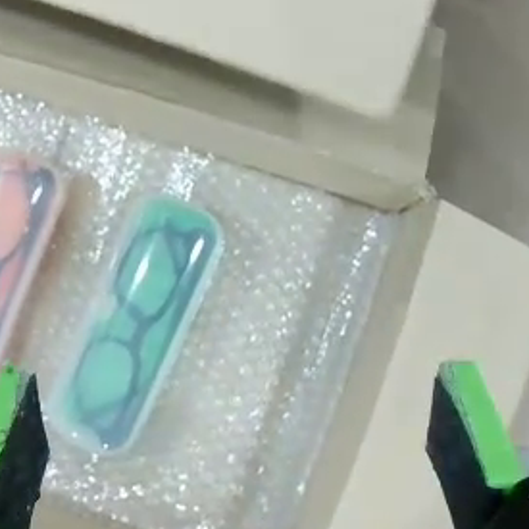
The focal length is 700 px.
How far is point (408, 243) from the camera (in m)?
0.38
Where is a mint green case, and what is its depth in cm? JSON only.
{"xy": [152, 291], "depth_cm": 39.8}
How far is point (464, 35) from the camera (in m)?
0.43
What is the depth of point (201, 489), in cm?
40.8
